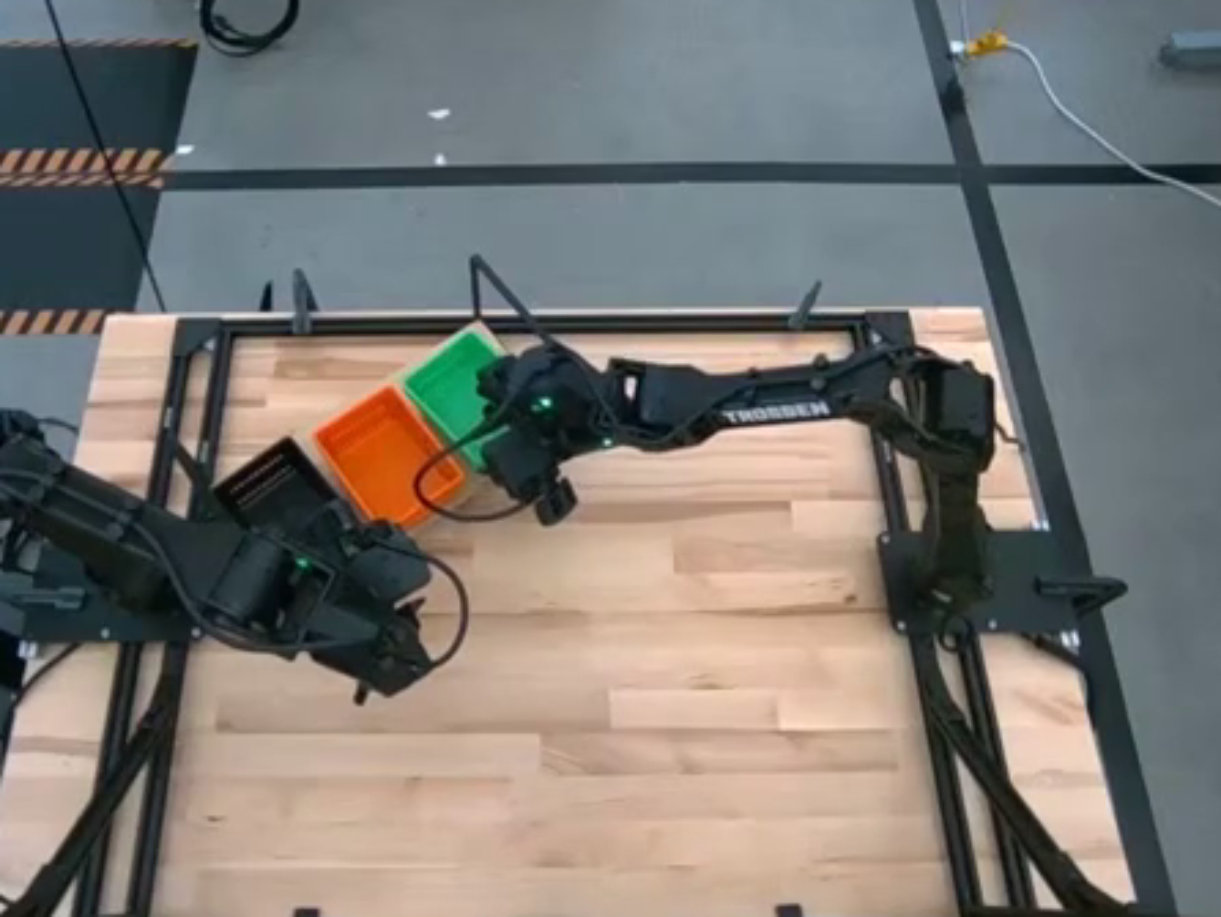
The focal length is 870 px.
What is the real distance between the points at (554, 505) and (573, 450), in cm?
7.4
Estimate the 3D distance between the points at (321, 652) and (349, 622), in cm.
3.8
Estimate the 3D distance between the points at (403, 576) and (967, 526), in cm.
55.0
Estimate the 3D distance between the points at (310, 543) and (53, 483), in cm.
23.5
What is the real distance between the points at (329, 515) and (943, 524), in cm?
59.6
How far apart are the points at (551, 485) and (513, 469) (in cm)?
8.7
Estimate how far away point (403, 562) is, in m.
0.746
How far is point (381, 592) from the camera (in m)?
0.744
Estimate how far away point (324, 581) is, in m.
0.673
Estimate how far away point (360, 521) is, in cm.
80.6
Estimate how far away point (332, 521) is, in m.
0.798
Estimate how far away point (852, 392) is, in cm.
70.0
